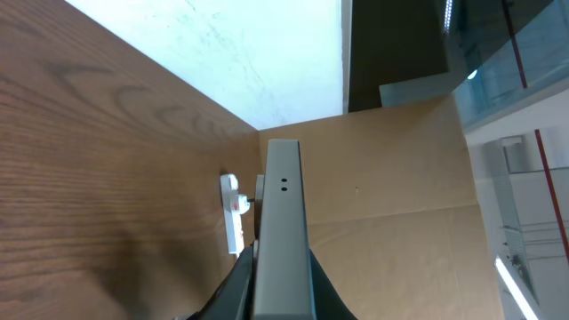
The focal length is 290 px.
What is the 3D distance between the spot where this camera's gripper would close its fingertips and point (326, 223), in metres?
1.05

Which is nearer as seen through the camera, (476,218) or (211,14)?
(211,14)

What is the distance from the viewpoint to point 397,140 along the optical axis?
42.56 inches

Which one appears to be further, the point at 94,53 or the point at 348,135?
the point at 348,135

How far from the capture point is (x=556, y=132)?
2.99 metres

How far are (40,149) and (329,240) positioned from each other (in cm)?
95.7

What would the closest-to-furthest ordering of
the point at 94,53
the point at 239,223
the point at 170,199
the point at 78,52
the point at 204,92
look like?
the point at 78,52 < the point at 94,53 < the point at 170,199 < the point at 204,92 < the point at 239,223

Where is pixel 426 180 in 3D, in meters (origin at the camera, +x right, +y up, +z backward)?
(0.505, -0.071, -1.045)

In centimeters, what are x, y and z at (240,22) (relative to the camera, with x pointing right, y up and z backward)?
(-7.6, 22.5, -46.9)

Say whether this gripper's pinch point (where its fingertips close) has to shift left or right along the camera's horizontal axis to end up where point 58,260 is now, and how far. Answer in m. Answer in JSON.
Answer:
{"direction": "left", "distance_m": 0.247}

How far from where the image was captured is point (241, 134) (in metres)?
1.00

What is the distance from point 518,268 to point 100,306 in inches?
157.14

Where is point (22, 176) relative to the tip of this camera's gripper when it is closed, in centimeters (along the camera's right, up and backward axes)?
(-26.5, 1.8, -19.2)

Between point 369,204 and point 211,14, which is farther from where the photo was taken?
point 369,204

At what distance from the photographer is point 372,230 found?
42.28 inches

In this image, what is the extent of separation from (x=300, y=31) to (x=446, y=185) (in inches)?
31.93

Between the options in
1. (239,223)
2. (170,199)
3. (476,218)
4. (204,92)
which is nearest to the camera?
(170,199)

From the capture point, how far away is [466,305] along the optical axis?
3.229ft

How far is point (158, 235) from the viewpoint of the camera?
18.94 inches

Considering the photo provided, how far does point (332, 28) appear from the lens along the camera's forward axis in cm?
53.1

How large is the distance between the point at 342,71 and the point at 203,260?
22.13 inches

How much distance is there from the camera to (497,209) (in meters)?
3.33

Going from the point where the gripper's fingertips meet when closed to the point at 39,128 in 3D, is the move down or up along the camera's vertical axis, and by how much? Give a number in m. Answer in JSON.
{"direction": "up", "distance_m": 0.069}

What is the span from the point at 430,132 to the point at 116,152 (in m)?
1.01

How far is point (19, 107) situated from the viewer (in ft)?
0.97

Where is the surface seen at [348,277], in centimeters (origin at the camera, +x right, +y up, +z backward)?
(23.0, -43.7, -107.3)

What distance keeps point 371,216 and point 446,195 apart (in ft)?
0.90
